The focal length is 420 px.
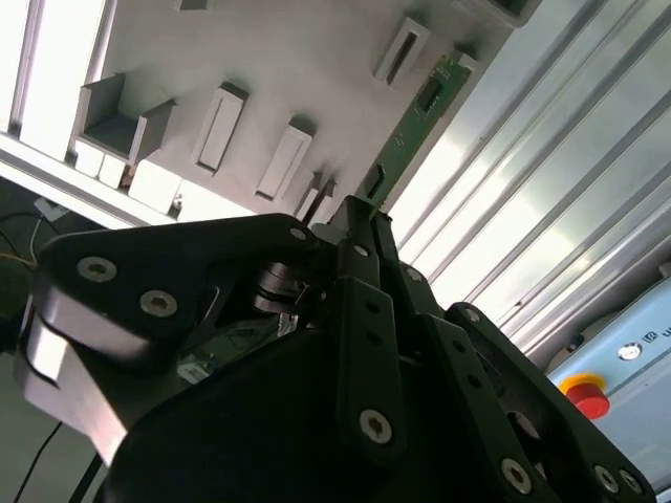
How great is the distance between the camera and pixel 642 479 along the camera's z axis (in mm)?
84

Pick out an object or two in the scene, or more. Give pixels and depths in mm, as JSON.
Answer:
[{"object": "ram stick", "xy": [416, 125], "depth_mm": 151}]

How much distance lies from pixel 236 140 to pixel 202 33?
0.066 meters

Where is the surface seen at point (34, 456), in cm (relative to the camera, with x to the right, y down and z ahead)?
(-104.5, 72.3, 143.1)

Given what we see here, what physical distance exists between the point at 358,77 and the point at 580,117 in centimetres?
14.6

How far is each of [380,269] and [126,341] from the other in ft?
0.262

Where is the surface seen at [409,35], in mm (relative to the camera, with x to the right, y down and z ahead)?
(40, -115, 220)

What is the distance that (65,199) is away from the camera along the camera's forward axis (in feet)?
1.027

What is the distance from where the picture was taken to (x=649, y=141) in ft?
0.887

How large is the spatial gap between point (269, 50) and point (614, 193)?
25.3 centimetres

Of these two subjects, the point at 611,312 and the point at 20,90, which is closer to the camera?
the point at 20,90

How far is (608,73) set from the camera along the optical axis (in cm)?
25.0

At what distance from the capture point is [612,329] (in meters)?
0.308

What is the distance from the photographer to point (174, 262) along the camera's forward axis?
3.23 inches

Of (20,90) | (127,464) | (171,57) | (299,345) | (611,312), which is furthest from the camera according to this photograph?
(611,312)

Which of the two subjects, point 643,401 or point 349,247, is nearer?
point 349,247

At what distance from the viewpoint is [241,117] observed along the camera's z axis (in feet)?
0.876

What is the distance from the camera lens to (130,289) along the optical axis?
0.233 ft
